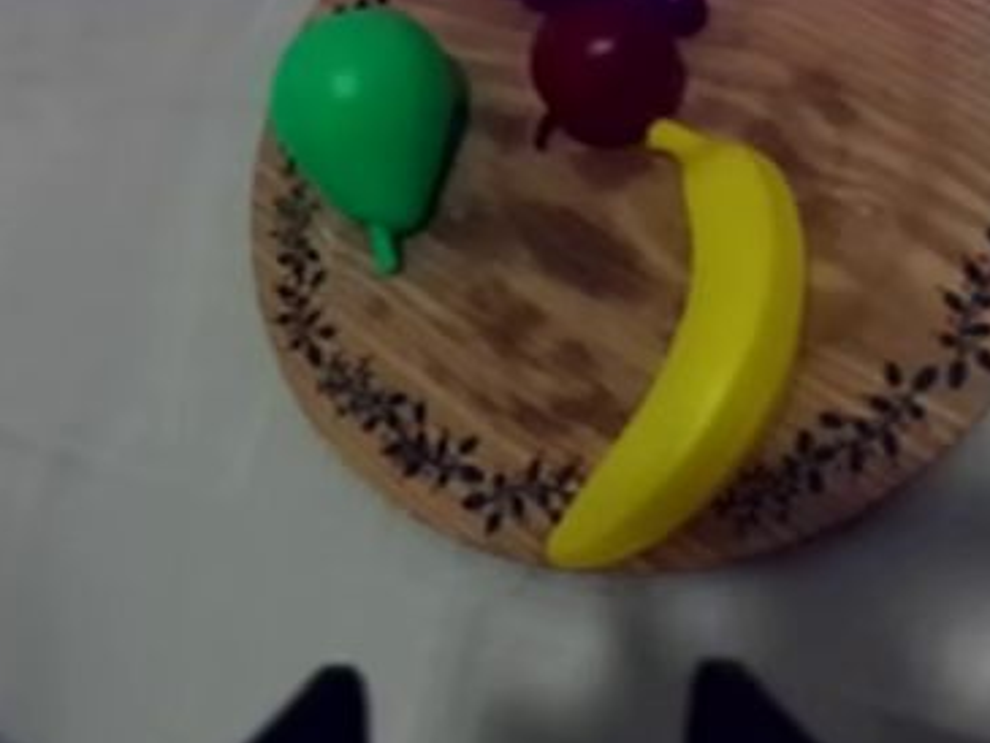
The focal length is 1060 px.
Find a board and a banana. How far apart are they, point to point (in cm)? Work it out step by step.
Board: at (931, 183), depth ≈ 29.9 cm
Banana: at (698, 343), depth ≈ 28.4 cm
Offset in the image plane ≈ 9.4 cm
Depth offset = 29.9 − 28.4 = 1.5 cm
Distance = √(offset in the image plane² + depth offset²) = √(9.4² + 1.5²) = 9.5 cm
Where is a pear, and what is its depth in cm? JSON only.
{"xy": [367, 115], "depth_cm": 32.9}
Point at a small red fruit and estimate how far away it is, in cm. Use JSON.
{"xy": [603, 74], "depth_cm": 31.0}
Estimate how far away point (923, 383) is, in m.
0.292
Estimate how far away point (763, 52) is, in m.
0.328
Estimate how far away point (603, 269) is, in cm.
34.1
